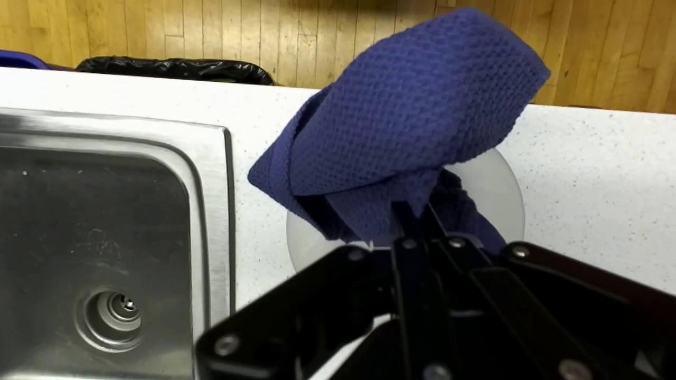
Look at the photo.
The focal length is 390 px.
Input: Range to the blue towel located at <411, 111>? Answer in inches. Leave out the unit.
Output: 5.3
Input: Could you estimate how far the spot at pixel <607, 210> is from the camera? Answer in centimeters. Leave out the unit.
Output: 40.9
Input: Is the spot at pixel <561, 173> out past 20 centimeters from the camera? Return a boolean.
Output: true
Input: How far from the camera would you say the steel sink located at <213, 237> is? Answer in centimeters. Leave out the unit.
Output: 41.2
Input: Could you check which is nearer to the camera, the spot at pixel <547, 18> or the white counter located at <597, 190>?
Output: white counter located at <597, 190>
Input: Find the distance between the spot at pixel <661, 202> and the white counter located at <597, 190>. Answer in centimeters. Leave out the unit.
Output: 7.0
